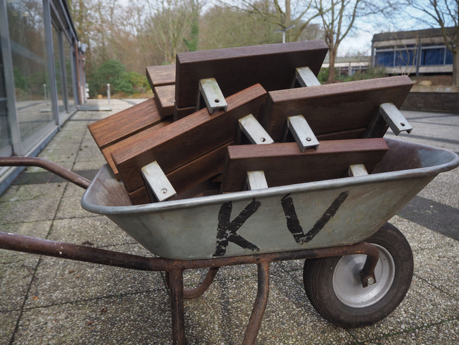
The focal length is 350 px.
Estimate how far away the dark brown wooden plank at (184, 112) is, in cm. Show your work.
Edge pixels: (174, 110), (195, 110)
Actual size ≈ 10.2 cm
Size in pixels = 195 - 174 = 21 px
Depth = focal length · actual size / size in pixels = 350 · 10.2 / 21 = 170.0 cm
